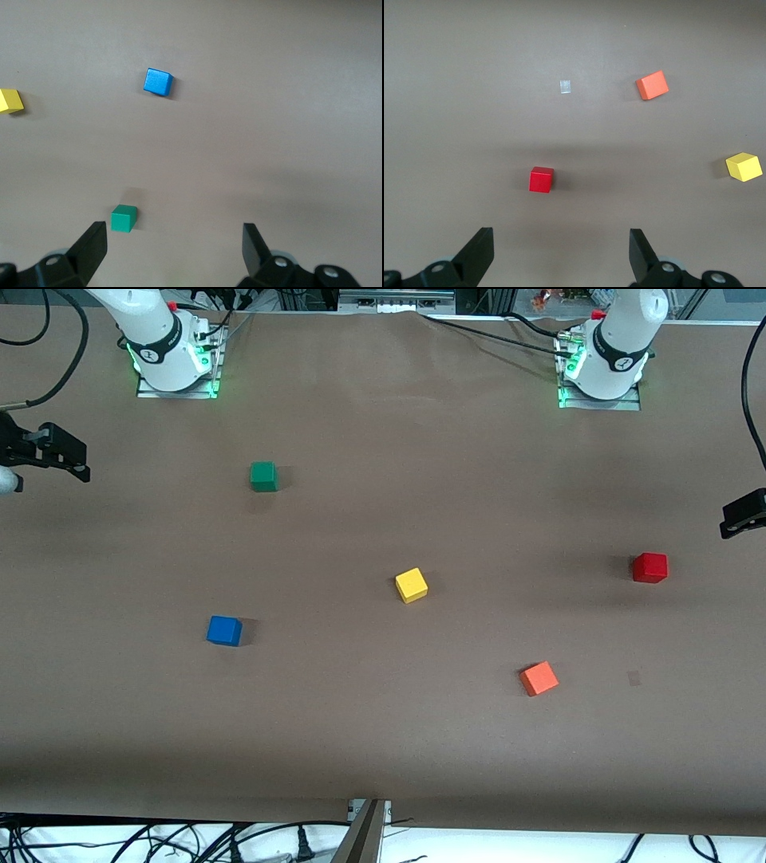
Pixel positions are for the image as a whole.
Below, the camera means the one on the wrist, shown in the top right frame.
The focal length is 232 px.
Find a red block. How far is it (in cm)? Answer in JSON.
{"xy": [542, 180], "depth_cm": 54.9}
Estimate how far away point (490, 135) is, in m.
0.575
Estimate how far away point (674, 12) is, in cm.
52.5
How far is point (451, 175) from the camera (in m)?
0.593
